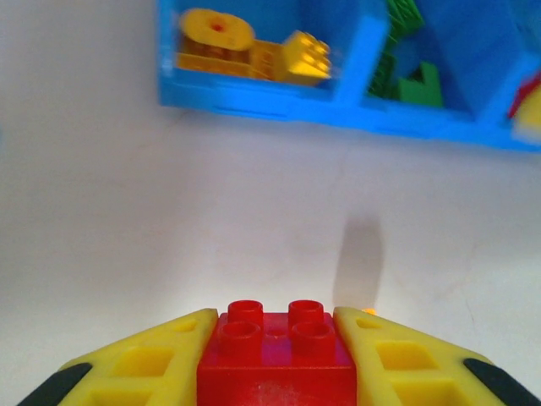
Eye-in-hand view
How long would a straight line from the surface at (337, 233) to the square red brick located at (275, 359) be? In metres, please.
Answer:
About 0.242 m.
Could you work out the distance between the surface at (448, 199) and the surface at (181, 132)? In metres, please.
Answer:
About 0.281 m.
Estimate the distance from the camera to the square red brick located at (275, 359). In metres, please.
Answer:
About 0.070 m.
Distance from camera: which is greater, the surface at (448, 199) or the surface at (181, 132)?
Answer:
The surface at (448, 199).
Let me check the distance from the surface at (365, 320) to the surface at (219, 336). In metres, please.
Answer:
About 0.036 m.
